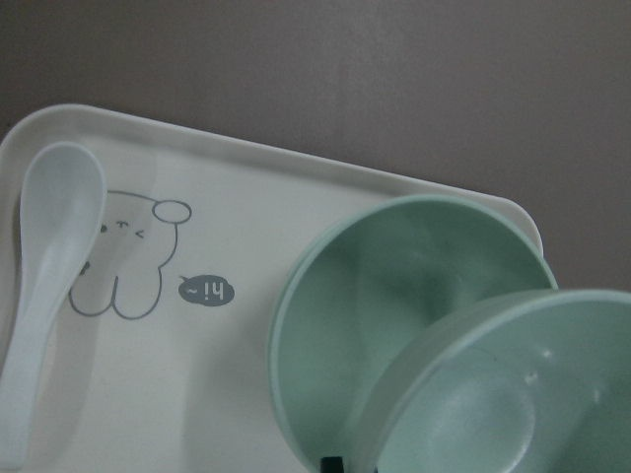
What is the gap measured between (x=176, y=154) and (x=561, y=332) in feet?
0.64

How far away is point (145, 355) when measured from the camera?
22.8 centimetres

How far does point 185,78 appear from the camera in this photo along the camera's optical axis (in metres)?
0.25

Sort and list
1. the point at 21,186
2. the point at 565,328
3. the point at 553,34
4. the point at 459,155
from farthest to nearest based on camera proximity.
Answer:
the point at 553,34 → the point at 459,155 → the point at 21,186 → the point at 565,328

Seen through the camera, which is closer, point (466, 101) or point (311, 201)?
point (311, 201)

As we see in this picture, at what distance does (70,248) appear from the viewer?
211 millimetres

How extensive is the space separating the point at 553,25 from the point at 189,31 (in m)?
0.26

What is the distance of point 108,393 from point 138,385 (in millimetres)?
14

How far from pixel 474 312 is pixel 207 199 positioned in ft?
0.48

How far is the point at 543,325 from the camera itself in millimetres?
173

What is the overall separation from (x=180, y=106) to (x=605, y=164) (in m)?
0.30

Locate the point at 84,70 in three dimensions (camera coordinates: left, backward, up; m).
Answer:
(0.118, -0.233, 0.086)

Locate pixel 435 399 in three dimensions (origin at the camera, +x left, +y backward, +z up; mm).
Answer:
(-48, -184, -64)

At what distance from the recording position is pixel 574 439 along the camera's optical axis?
187 mm

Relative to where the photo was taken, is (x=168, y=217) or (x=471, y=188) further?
(x=471, y=188)

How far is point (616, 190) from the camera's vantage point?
334mm

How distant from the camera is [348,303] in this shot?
0.798ft

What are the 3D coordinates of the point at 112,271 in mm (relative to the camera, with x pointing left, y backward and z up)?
(100, -227, -16)

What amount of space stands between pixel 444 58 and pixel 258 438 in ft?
0.84

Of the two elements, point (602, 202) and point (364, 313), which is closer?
point (364, 313)

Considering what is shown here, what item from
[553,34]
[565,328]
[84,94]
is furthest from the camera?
[553,34]

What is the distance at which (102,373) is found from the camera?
22.2 cm

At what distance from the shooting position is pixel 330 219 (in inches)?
10.37
